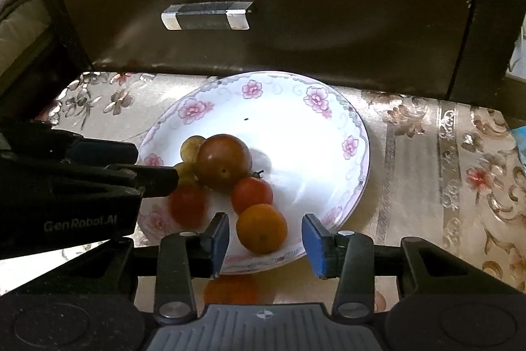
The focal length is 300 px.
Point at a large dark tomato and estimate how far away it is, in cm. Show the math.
Position in the image: (223, 160)
Edge pixels: (195, 170), (250, 154)
Size in pixels = √((250 − 195)² + (170 − 154)²) = 57 px
Actual size ≈ 4.1 cm
Distance from the camera = focal length × actual size / size in pixels = 300 × 4.1 / 57 = 21.6 cm
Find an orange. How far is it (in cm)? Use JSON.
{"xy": [262, 228], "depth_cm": 17.6}
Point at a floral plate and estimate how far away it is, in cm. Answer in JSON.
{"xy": [351, 119], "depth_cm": 22.2}
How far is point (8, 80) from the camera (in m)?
0.310
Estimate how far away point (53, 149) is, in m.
0.144
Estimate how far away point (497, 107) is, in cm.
23.0
